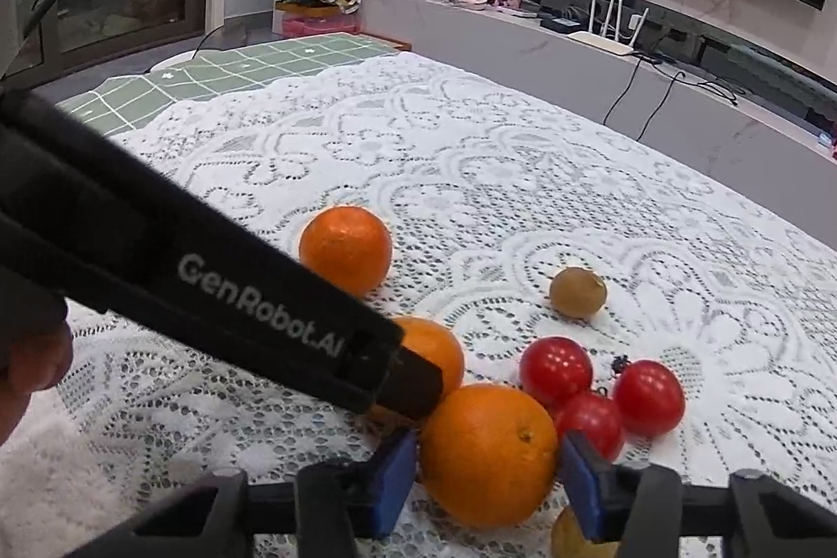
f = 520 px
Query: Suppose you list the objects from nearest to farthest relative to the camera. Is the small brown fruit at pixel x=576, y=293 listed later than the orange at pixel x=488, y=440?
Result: yes
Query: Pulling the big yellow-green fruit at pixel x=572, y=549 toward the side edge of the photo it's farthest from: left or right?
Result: left
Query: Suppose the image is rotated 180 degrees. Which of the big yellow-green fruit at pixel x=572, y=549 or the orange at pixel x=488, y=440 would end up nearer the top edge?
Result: the big yellow-green fruit
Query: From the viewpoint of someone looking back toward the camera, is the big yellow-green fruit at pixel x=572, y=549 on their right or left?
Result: left
